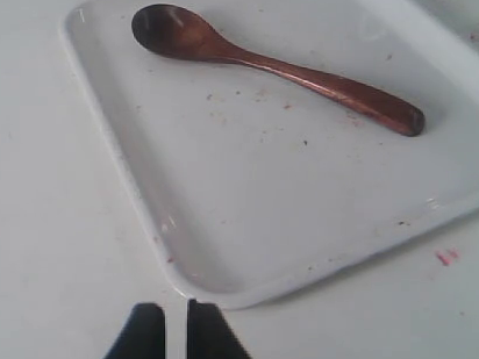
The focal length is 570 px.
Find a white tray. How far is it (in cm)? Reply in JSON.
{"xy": [285, 230], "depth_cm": 34.0}
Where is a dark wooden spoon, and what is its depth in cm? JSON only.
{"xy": [273, 67], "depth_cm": 41.7}
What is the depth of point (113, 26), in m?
0.482
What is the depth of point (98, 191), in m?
0.379
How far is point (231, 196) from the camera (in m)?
0.360
